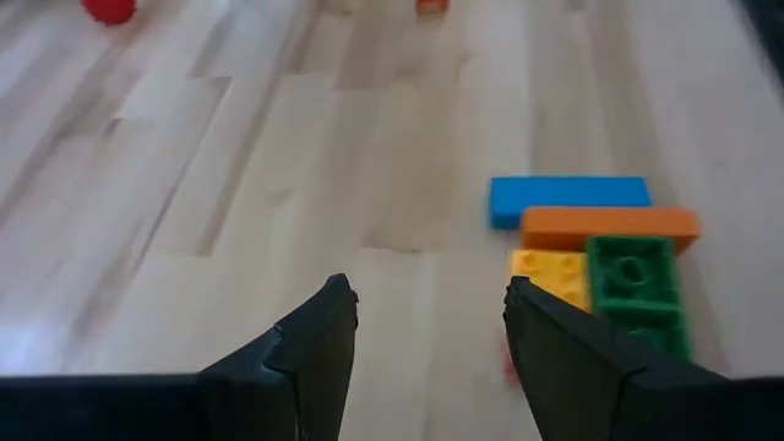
Sideways adjustment for the yellow brick? Answer in inches.
Answer:
Right 2.3 inches.
Estimate the distance between the camera and the yellow brick. Answer in inches.
Answer:
6.8 inches.
